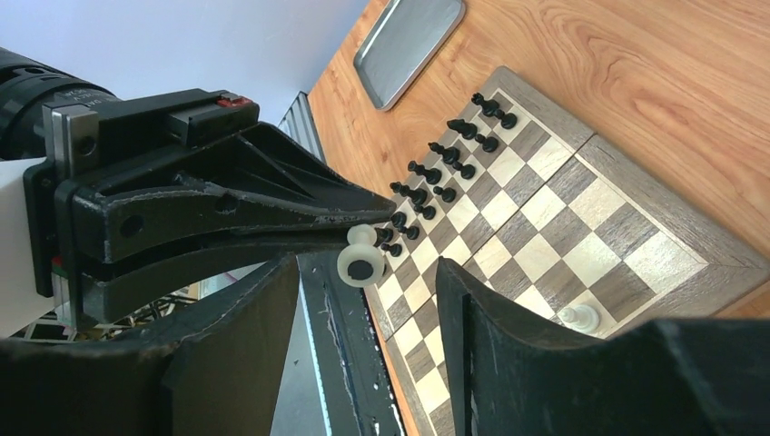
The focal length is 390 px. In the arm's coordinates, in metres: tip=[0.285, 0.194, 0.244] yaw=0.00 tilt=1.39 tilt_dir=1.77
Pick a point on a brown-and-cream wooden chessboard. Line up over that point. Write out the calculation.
Brown-and-cream wooden chessboard: pixel (562, 224)
Spot straight below the gripper: (383, 267)
Offset right in the picture ≈ 0.001 m
Offset up in the picture ≈ 0.077 m
Picture right, in the arm's axes = (cos(yaw), sin(yaw)) = (cos(0.00), sin(0.00)) = (1.000, 0.000)
Picture up, in the arm's axes = (-sin(yaw), cos(yaw)) = (0.000, 1.000)
Move = offset right * picture right + offset up * picture up = 0.001 * (1.000, 0.000) + 0.077 * (0.000, 1.000) = (0.001, 0.077) m
New position = tip + move = (0.285, 0.194) + (0.001, 0.077) = (0.286, 0.271) m
Distance to move = sqrt(0.001^2 + 0.077^2) = 0.077 m
Lined up before moving (within 0.02 m)? 0.077 >= 0.02, so no
